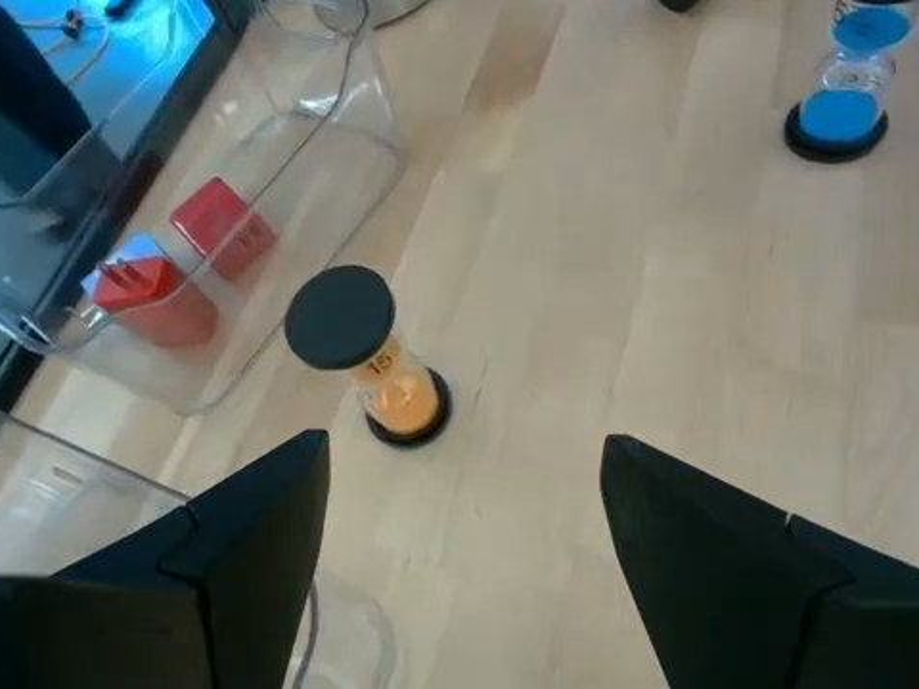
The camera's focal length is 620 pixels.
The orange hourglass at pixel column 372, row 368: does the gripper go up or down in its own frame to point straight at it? It's down in the gripper's frame.
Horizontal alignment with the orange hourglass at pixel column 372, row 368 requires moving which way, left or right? Pretty sure it's left.
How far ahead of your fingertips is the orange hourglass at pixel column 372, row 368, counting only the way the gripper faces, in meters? That'd be 0.138 m.
